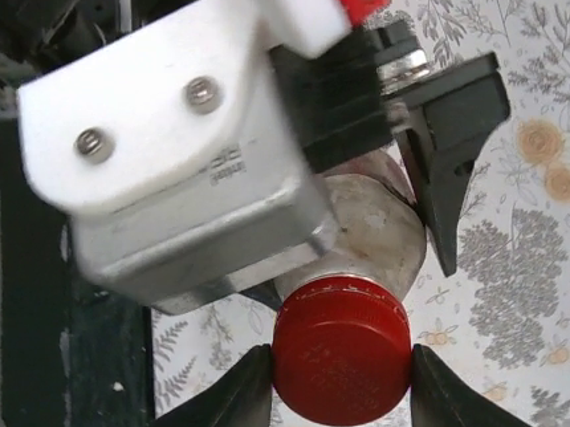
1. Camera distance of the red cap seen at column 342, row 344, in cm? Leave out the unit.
13.7
